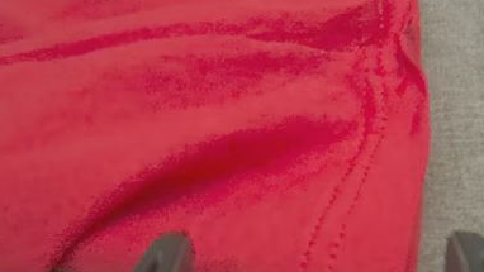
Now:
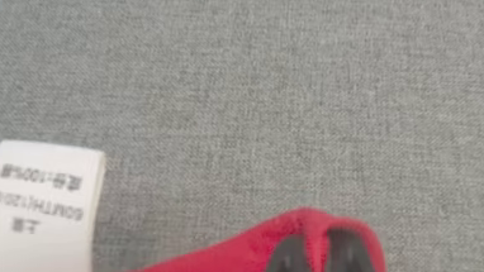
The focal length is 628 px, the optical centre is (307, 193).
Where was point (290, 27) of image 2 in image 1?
out of view
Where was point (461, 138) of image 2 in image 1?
out of view
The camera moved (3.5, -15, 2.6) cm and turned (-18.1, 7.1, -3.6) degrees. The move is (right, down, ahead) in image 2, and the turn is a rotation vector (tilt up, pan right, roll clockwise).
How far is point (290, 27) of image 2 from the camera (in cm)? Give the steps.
Match in image 1: out of view, so can't triangulate
Estimated depth ≈ 18.8 cm
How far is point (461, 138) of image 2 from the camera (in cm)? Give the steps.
Match in image 1: out of view, so can't triangulate
Estimated depth ≈ 17.1 cm
